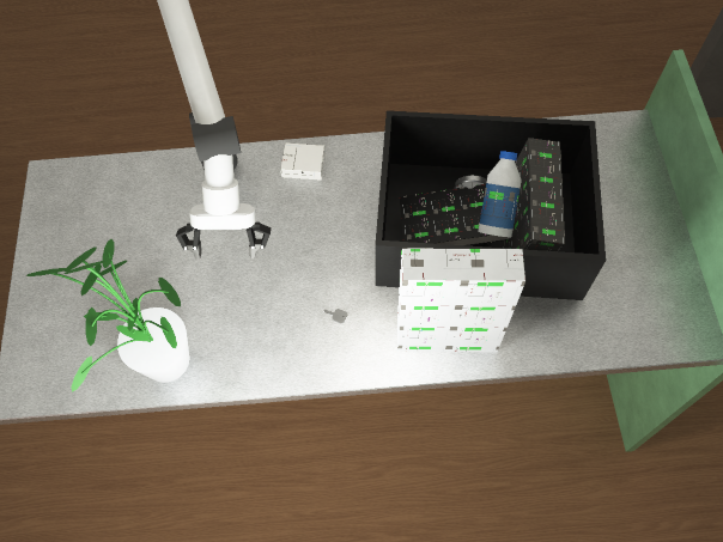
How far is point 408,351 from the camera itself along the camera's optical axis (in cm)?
144.8

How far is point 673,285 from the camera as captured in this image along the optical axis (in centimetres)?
150.0

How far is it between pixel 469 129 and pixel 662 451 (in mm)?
1083

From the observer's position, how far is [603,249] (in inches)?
52.99

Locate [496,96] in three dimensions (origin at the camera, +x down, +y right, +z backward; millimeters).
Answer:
(-588, 453, -2565)

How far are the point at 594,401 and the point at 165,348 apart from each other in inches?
49.30

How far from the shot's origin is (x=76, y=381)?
1.229 metres

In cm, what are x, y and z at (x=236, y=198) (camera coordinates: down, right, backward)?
(-11.4, -19.5, -118.2)

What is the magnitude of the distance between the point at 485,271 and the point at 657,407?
85.5cm

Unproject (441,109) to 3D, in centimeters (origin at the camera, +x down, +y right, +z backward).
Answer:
(-54.0, 26.6, -254.5)

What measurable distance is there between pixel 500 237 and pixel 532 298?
0.146m

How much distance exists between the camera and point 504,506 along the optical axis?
1.985 metres

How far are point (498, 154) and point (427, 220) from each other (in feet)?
0.749

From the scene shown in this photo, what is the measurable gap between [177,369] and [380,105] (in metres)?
1.439

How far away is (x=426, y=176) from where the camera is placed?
5.303ft

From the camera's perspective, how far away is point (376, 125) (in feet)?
8.272

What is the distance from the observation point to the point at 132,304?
4.101 feet

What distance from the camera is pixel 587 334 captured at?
1.459 metres
